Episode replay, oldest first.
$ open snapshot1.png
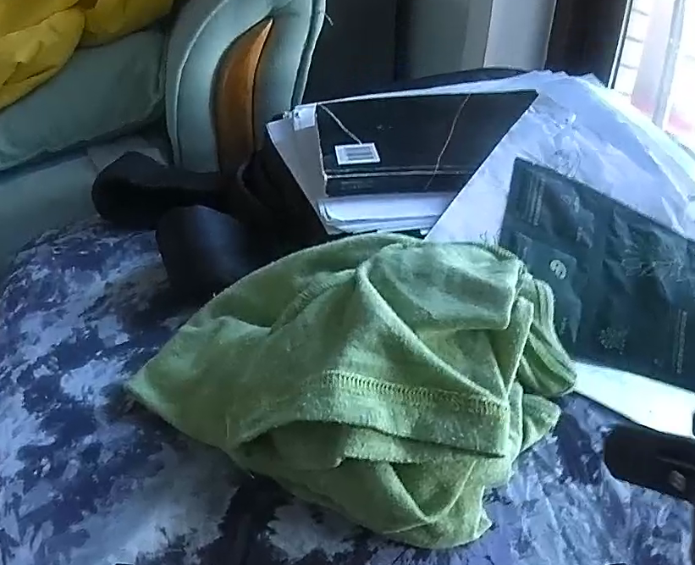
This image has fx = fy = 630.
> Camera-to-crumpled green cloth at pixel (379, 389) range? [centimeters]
22.2 centimetres
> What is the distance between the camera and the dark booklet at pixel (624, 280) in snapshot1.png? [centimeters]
33.1 centimetres
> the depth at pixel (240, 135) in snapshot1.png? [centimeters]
56.8 centimetres
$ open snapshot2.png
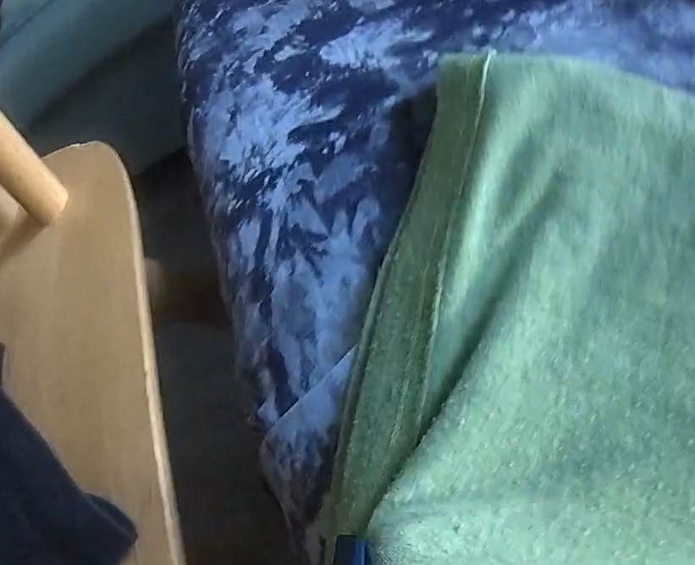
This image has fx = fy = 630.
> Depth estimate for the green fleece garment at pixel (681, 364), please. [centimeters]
14.1 centimetres
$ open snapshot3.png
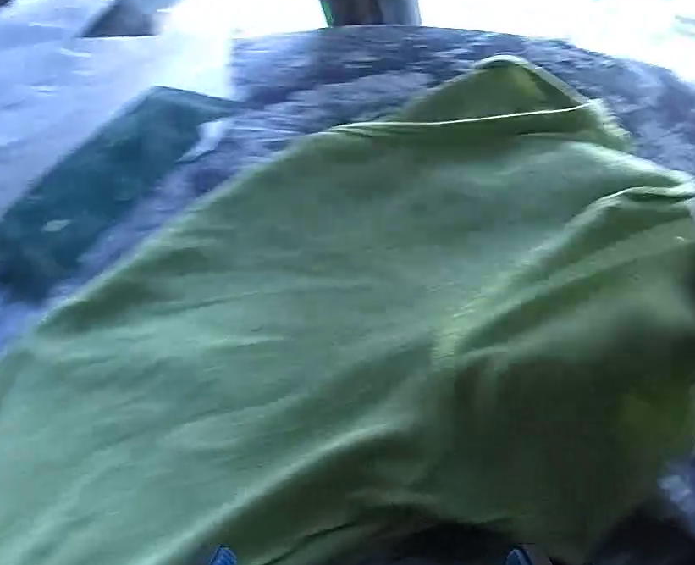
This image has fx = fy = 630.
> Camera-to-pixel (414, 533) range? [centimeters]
21.0 centimetres
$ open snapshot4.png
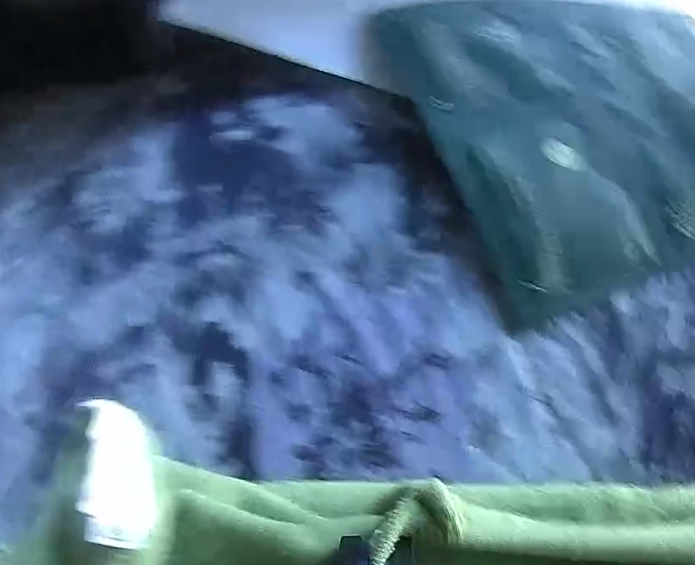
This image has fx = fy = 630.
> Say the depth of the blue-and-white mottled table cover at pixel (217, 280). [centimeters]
18.9 centimetres
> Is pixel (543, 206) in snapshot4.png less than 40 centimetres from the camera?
yep
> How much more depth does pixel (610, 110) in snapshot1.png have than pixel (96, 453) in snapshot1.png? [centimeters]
16.6 centimetres
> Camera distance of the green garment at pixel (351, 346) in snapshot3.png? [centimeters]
25.4 centimetres
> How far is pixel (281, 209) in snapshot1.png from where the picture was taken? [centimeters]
39.4 centimetres
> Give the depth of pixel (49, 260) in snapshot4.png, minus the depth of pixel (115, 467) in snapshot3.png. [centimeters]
-5.9 centimetres
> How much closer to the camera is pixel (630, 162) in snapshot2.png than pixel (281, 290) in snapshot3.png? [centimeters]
9.8 centimetres
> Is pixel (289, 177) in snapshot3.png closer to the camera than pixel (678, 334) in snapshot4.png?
nope
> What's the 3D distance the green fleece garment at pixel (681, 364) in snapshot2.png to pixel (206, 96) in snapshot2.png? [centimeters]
26.9 centimetres
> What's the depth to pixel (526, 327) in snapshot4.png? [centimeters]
18.7 centimetres
